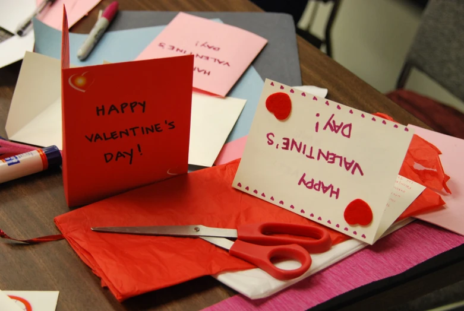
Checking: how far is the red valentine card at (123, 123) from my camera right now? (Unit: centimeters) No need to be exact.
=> 56 centimeters.
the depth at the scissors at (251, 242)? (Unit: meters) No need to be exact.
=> 0.55 meters.
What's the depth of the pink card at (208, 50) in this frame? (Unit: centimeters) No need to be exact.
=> 77 centimeters.
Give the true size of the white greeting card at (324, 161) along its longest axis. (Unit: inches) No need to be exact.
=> 6 inches.
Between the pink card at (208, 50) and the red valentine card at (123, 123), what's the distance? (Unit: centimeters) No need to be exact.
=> 24 centimeters.
